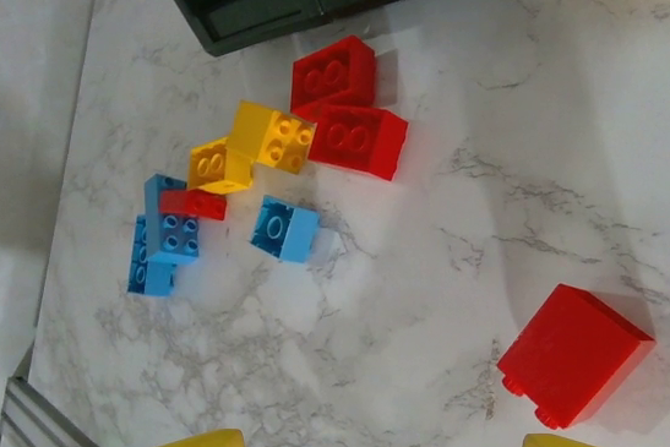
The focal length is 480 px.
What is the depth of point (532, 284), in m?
0.203
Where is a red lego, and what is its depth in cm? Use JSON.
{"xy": [338, 74], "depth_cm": 25.9}
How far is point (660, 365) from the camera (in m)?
0.170
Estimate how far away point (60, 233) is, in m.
0.561
